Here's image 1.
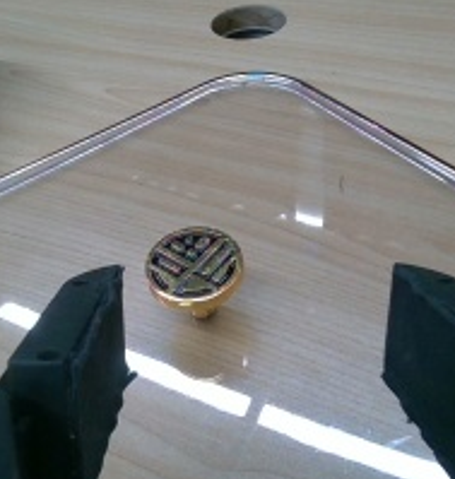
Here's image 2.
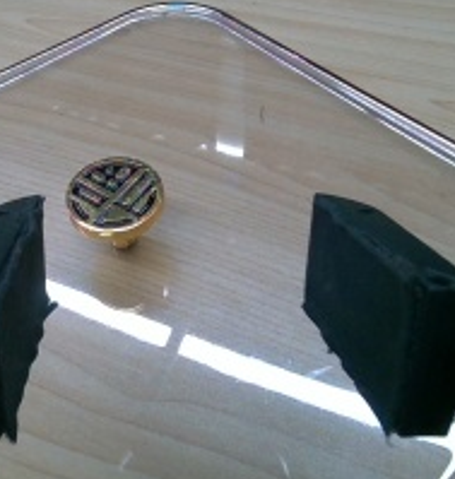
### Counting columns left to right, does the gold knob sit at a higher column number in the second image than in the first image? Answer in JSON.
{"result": "no"}

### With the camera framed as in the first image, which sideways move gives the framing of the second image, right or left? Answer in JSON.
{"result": "right"}

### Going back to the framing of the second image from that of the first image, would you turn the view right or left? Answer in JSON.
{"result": "right"}

